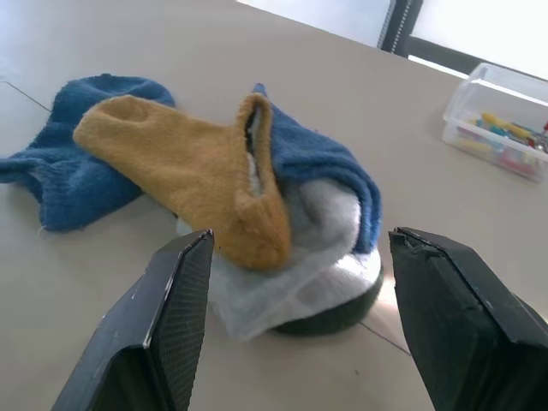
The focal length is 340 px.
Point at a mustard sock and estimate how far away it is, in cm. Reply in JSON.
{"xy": [187, 160], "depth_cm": 19.4}
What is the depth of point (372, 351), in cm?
15.1
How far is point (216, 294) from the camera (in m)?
0.147
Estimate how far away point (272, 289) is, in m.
0.134
